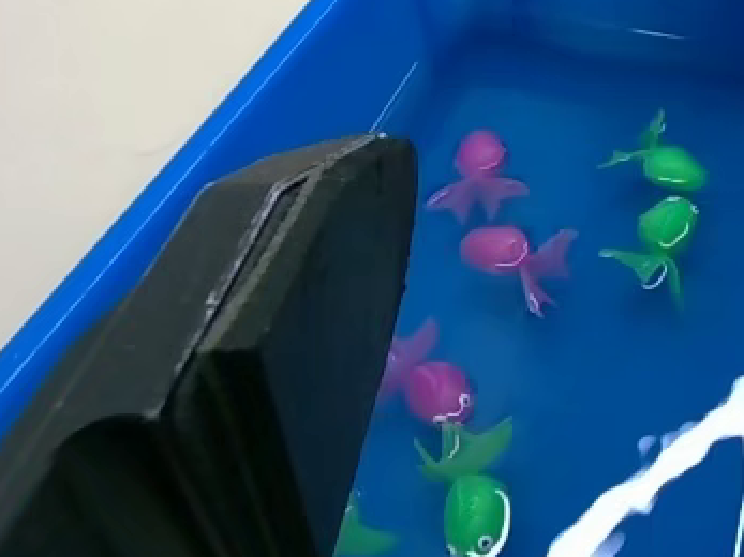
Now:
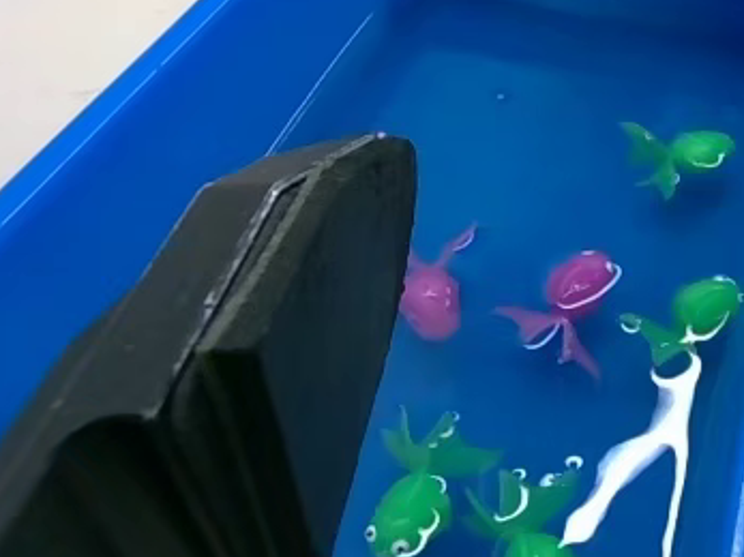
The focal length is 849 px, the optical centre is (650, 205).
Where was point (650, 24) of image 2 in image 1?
[691, 66]
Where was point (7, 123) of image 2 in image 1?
[75, 186]
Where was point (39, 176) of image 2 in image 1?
[99, 263]
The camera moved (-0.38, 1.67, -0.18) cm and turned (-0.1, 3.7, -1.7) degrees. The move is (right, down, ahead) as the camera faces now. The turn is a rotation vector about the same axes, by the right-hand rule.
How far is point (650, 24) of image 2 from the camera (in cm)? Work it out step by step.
In image 1: (691, 66)
Lens distortion: small
Without the rotation = (691, 66) rotated by (0.1, -3.7, 1.7) degrees = (640, 65)
Shift in y = 65 - 24 = 41 px
Pixels from centre = 65 - 205 = -140 px
Depth = (focal length × move down - pixels from centre × move ahead) / shift = (849 × 1.67 - (-140) × (-0.18)) / 41 = (1417.83 - 25.2) / 41 = 1392.63 / 41 = 34.0 cm
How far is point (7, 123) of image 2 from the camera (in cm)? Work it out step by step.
In image 1: (75, 186)
Lens distortion: too large to triangulate
Estimated depth ≈ 32.7 cm
